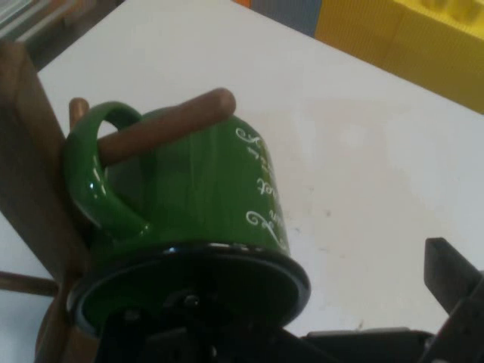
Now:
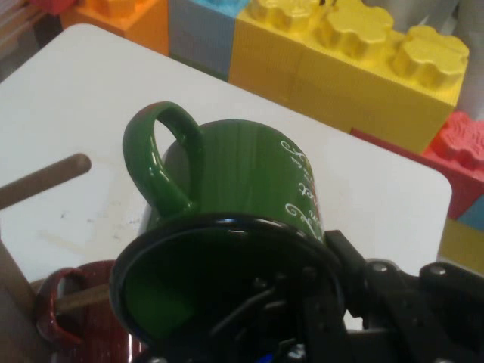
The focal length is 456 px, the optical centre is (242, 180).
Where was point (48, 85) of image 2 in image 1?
[132, 38]
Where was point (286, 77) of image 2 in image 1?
[380, 42]
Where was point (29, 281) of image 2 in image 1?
hidden
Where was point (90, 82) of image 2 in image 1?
[175, 36]
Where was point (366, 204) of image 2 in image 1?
out of view
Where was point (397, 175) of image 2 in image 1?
out of view
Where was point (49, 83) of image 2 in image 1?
[132, 36]
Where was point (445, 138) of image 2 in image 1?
out of view
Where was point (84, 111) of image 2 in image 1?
[168, 68]
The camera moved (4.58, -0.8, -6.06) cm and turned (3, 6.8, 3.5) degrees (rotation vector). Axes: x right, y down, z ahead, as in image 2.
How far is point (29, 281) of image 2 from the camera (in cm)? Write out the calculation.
Same point in image 1: hidden, so can't triangulate
Depth by eye ≈ 46.2 cm
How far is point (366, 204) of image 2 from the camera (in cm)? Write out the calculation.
Same point in image 1: out of view, so can't triangulate
Depth by eye ≈ 56.9 cm
